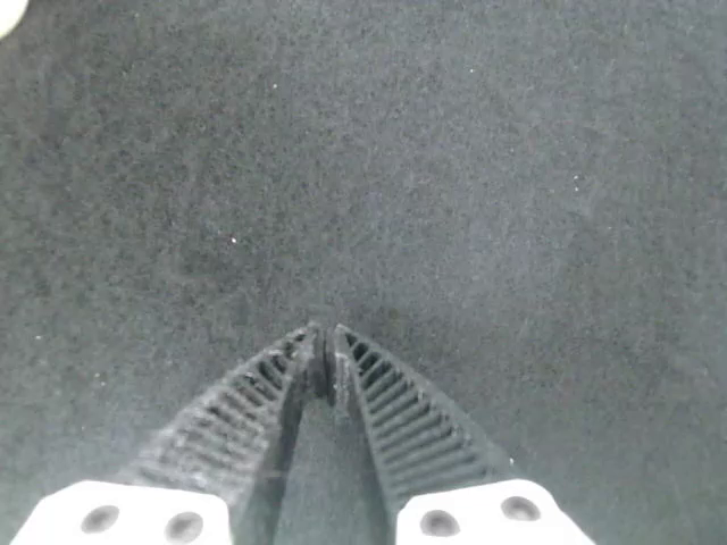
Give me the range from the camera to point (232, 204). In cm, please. 13.7
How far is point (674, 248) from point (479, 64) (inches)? 2.9
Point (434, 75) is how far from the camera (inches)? 5.6
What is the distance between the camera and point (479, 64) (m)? 0.143
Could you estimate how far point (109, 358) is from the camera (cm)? 13.0
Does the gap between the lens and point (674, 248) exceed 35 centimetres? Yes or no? No
